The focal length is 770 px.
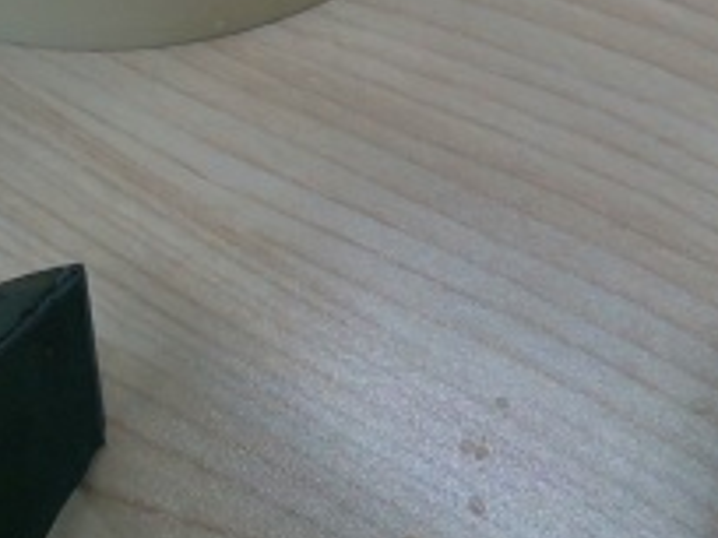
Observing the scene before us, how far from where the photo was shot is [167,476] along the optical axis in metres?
0.097

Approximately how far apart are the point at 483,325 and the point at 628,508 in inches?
1.14

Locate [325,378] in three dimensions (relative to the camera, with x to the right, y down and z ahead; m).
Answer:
(-0.004, 0.014, 0.101)

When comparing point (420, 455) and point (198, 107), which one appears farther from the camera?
point (198, 107)

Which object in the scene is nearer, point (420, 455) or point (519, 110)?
point (420, 455)

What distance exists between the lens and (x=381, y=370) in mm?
101

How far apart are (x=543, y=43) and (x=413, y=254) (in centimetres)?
4.4

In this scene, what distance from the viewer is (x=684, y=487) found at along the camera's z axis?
93mm

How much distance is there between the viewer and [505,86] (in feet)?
0.394

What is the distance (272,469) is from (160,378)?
0.020m

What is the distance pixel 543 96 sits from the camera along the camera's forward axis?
119mm

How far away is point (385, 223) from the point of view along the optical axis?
0.363ft

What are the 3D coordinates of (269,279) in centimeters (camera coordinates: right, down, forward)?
(-1.2, 0.1, 10.8)

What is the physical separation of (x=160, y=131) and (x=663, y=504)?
0.088m

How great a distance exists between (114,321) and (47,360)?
0.104ft

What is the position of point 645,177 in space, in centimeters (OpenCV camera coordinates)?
(4.3, -1.4, 11.2)

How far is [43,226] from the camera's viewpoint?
11.3cm

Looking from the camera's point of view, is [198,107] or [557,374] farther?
[198,107]

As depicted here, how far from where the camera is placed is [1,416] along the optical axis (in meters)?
0.068

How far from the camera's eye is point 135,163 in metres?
0.117

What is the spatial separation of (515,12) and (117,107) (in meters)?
0.067
